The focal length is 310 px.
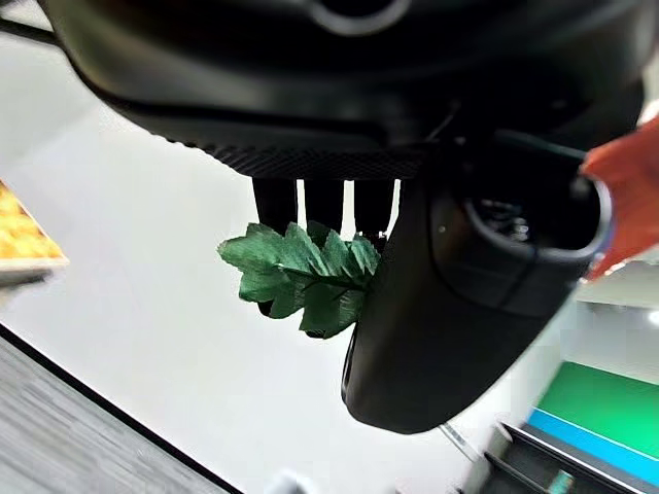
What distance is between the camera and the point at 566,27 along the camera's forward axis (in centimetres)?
4.1

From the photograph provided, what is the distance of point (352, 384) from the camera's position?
3.71 inches

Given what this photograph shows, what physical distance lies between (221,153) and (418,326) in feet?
0.197

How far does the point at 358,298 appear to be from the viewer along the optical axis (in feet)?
0.343

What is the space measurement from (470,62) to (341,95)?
0.065 ft

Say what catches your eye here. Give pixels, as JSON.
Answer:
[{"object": "green leaf tuft", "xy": [302, 275]}]

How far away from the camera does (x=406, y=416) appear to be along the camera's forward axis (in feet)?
0.288

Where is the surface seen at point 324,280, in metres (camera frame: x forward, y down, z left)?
(0.108, 0.007, 0.007)

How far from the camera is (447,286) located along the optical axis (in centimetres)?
6.1

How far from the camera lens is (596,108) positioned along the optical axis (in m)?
0.051

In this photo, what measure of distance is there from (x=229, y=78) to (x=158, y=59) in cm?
1.0

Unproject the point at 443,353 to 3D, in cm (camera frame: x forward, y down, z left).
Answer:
(6.9, 2.1, -2.2)

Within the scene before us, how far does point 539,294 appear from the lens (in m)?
0.057

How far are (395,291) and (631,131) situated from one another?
0.057m

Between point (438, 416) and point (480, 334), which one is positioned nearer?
point (480, 334)

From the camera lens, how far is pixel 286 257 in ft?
0.352

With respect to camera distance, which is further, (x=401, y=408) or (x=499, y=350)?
(x=401, y=408)

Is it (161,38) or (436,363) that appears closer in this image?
(161,38)
